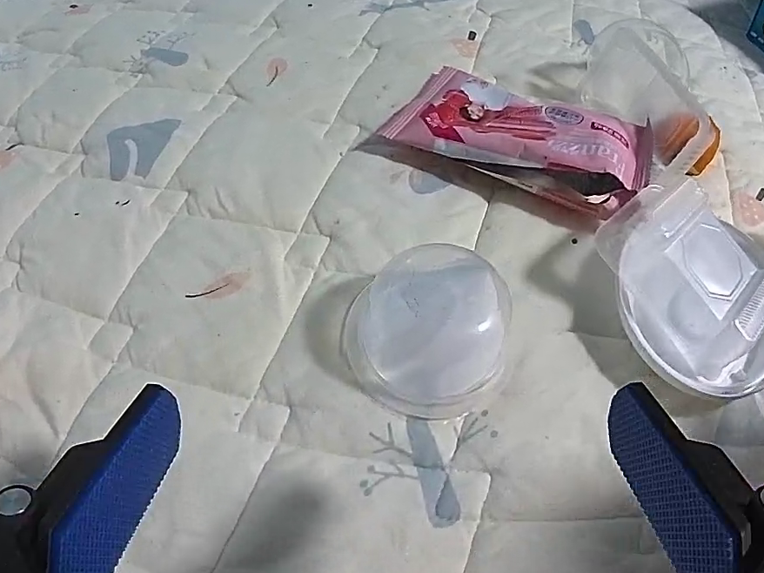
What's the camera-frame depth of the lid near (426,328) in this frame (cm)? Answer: 20.4 centimetres
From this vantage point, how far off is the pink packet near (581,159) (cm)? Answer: 23.3 centimetres
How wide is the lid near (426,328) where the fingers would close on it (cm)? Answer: 6.8 centimetres
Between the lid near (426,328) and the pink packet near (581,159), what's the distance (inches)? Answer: 4.2 inches
